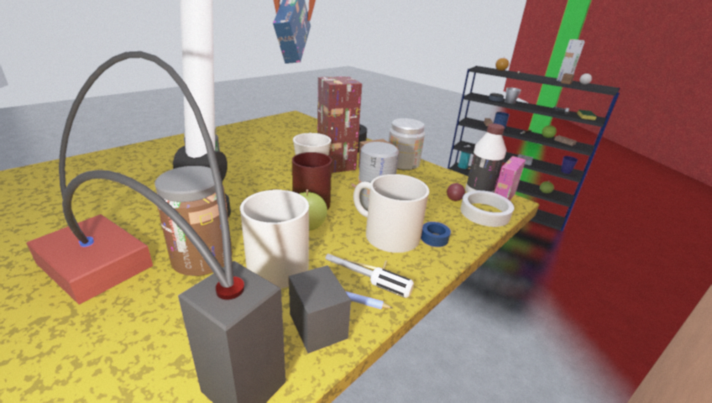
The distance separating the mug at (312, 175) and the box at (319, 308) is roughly 29.0 centimetres.
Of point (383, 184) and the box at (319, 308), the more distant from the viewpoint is point (383, 184).
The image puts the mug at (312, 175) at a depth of 63.3 centimetres.
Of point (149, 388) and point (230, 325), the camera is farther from point (149, 388).
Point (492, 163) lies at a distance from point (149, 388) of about 64.9 centimetres.
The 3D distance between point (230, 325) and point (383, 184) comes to 38.9 centimetres.
